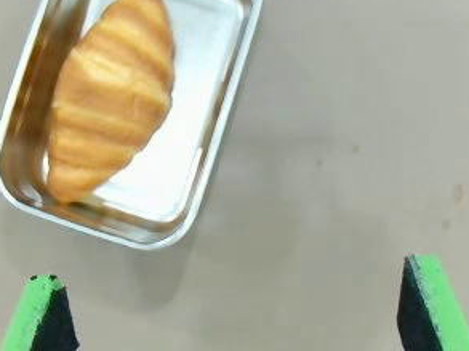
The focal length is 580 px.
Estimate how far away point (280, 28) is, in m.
0.384
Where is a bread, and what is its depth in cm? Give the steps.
Pixel: (112, 93)
Edges: (48, 167), (168, 26)
Apparent span = sqrt((168 - 48)**2 + (167 - 26)**2) = 185 px
Physical span ~ 11.6 cm
Distance = focal length * physical span / apparent span = 580 * 11.6 / 185 = 36.4 cm
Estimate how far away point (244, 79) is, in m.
0.383
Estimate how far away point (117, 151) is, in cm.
35.5
